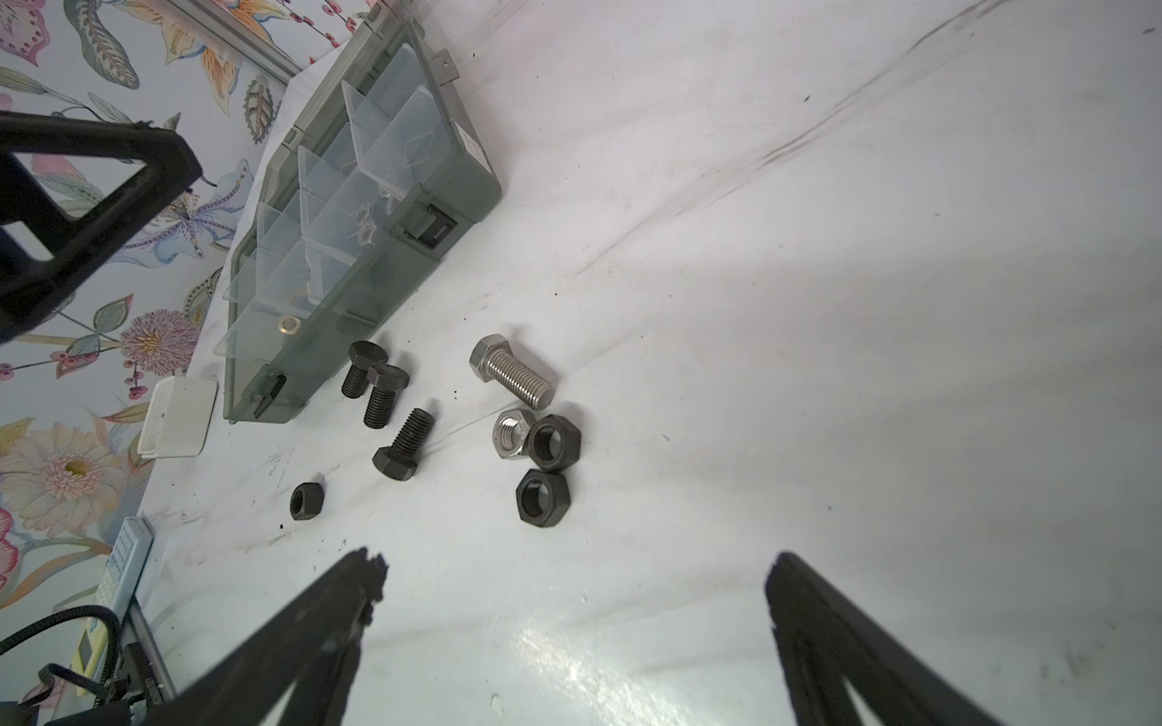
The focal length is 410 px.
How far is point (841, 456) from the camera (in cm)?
14.6
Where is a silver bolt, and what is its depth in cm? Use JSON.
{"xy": [512, 371], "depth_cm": 22.1}
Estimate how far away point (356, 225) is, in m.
0.32
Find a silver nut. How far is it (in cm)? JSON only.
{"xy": [515, 433], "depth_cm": 22.8}
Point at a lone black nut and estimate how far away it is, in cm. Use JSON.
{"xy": [307, 501], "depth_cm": 30.9}
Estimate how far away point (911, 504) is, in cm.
13.2
